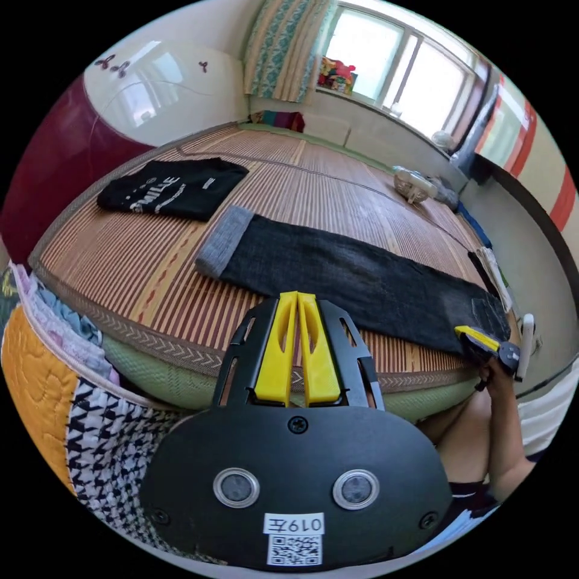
(1) how far point (238, 256) from point (430, 200)
Measure in centimeters.
Solution: 223.3
(2) how far point (408, 307) from point (438, 354)
Measure in centimeters.
Solution: 20.1
(3) how far point (179, 270) from point (221, 207)
Measure in centimeters.
Solution: 27.7
